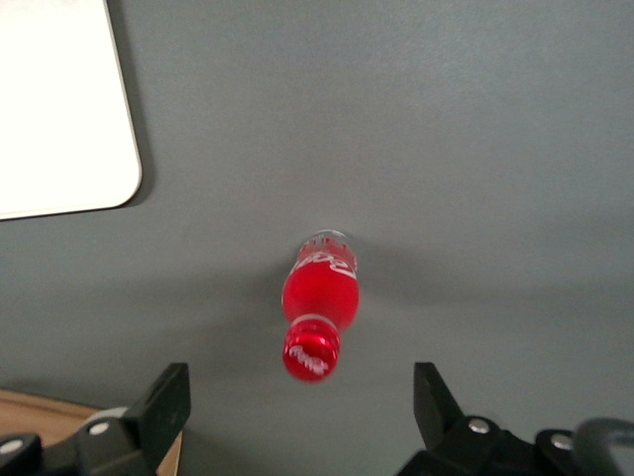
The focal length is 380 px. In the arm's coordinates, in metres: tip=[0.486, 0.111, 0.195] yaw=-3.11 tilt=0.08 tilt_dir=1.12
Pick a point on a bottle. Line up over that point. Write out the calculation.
Bottle: at (320, 295)
Where the gripper would land: (299, 359)
Offset right in the image ≈ 0.007 m
Offset up in the image ≈ 0.011 m
Image right, in the arm's axes = (cos(yaw), sin(yaw)) = (cos(-3.11), sin(-3.11)) = (-1.000, -0.032)
Image up, in the arm's axes = (-sin(yaw), cos(yaw)) = (0.032, -1.000)
Move = offset right × image right + offset up × image up = 0.007 × (-1.000, -0.032) + 0.011 × (0.032, -1.000) = (-0.007, -0.011) m
Target = tip + move = (0.486, 0.111) + (-0.007, -0.011) = (0.479, 0.100) m
Length of the move = √((-0.007)² + (-0.011)²) = 0.013 m
Lined up before the move (within 0.02 m)? 0.013 < 0.02, so yes
